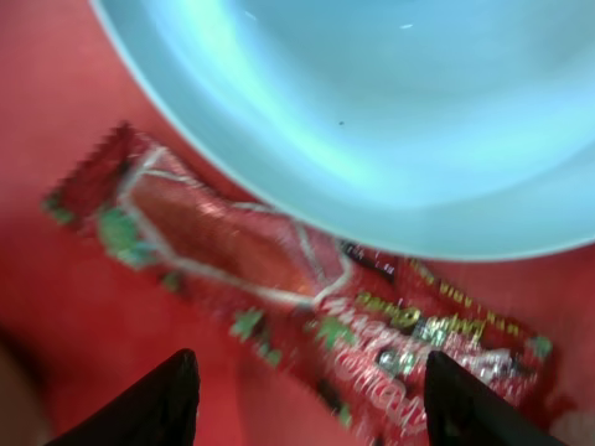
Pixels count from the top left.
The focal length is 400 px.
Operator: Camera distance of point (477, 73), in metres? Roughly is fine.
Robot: 0.11 m
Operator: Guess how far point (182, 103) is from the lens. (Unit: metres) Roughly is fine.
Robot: 0.10 m
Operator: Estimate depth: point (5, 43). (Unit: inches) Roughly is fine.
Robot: 4 in
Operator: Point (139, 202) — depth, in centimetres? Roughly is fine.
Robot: 11 cm
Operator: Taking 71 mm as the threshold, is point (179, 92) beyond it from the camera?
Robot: Yes
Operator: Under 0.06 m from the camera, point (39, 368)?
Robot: No
